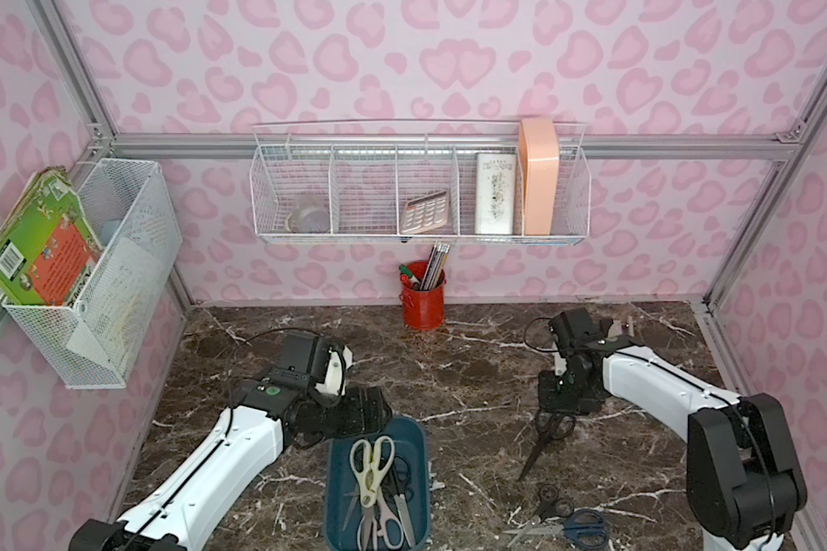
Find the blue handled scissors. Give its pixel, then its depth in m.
(555, 517), 0.916 m
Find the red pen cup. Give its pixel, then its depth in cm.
(421, 310), 117.4 cm
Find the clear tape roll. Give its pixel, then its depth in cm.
(305, 220), 94.5 cm
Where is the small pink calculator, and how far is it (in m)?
(424, 213), 0.961 m
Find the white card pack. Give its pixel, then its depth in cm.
(495, 173), 93.4 cm
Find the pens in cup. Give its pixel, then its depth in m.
(437, 263), 1.139 m
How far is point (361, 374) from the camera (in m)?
1.113
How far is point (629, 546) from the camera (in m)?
0.884
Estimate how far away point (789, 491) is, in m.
0.541
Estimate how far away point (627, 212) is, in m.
1.104
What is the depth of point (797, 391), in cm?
102.0
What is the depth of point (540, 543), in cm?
88.7
